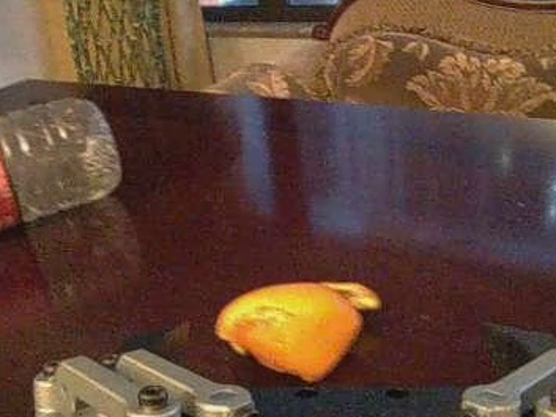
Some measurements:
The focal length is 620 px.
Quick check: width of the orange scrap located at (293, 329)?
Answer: 4.3 centimeters.
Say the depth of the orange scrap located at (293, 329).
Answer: 21.4 centimeters.
